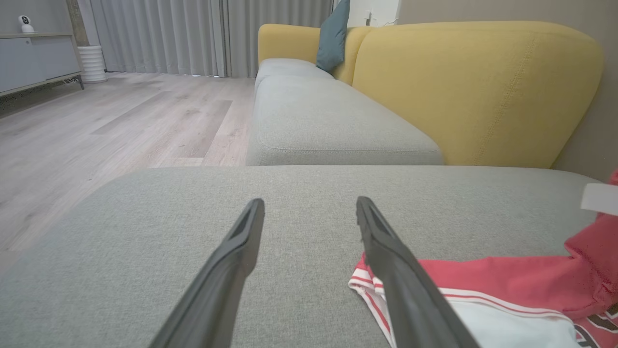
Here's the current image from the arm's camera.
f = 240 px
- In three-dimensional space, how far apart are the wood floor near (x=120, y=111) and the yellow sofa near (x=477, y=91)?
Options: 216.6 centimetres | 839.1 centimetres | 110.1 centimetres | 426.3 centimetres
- 216.6 centimetres
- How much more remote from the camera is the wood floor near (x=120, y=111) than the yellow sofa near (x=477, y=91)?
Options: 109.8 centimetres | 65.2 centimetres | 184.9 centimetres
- 109.8 centimetres
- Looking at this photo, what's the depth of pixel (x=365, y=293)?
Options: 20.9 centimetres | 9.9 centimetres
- 20.9 centimetres
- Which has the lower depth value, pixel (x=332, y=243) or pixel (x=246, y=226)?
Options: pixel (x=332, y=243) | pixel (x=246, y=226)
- pixel (x=246, y=226)
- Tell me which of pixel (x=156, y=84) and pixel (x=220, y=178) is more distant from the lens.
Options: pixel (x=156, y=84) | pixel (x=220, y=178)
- pixel (x=156, y=84)
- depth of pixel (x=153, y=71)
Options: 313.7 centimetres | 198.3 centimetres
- 313.7 centimetres
